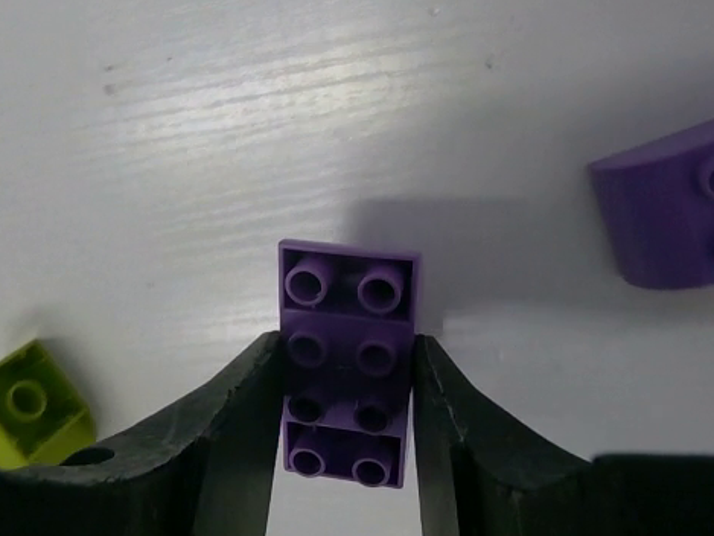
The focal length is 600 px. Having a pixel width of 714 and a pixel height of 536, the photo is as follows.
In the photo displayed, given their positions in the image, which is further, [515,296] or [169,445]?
[515,296]

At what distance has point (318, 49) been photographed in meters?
0.149

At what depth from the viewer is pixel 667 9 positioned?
0.127m

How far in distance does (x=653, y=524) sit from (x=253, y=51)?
0.146 meters

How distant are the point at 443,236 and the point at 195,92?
0.076 metres

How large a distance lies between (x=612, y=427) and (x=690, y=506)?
14.8 cm

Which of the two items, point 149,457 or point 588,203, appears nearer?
point 149,457

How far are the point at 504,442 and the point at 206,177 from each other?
0.387ft

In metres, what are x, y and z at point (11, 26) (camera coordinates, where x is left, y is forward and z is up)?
(0.095, 0.166, 0.067)

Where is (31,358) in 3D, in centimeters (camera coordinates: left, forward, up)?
(11.0, 20.4, -3.1)

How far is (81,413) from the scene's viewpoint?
208 mm

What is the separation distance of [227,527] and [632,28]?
0.422ft

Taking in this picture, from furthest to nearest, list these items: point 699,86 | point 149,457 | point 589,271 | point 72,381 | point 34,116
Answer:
point 72,381 > point 34,116 > point 589,271 > point 699,86 > point 149,457

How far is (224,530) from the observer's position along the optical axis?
3.48 inches

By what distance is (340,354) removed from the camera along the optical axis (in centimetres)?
13.6

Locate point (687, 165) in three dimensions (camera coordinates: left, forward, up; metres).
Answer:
(-0.068, 0.121, 0.021)

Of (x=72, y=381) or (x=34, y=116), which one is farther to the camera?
(x=72, y=381)

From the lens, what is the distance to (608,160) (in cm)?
13.9

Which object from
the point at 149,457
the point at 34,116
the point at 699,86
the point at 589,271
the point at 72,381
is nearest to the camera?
the point at 149,457

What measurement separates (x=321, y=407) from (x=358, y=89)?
0.078 metres

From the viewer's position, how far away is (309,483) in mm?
199

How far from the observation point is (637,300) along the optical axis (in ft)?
0.496

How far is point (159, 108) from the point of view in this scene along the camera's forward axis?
164 millimetres
